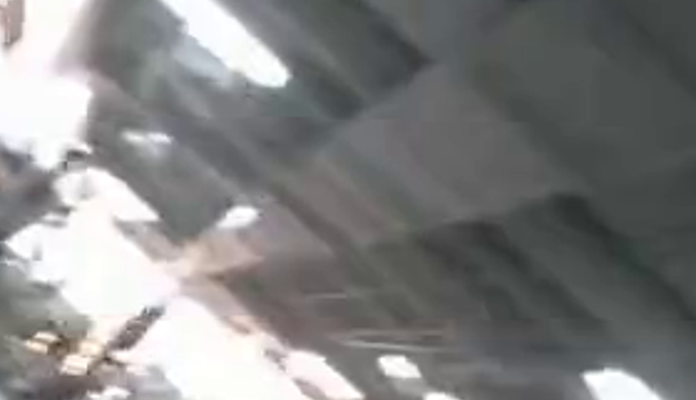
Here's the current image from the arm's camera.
**Question:** Find the depth of pixel x=366, y=31. Tell me briefly.
**Answer:** About 5.98 m from the camera.

**Question:** How much distance separates the camera from pixel x=687, y=21? Answer in a sentence.
**Answer:** It's about 3.47 m away.

**Question:** How far is pixel x=426, y=137 from me, looking through this camera? Tell me briefly.
**Answer:** Maybe 5.55 m.

**Question:** Which lies at a shorter distance from the camera: pixel x=597, y=93 or pixel x=587, y=267? Answer in a sentence.
**Answer:** Pretty sure it's pixel x=597, y=93.

**Question:** From this vantage point, how far off is pixel x=642, y=160? Tell me briefly.
**Answer:** Roughly 4.22 m.

**Question:** Does pixel x=622, y=118 fall at a range of less than 3 m from the camera? Yes or no?
**Answer:** No

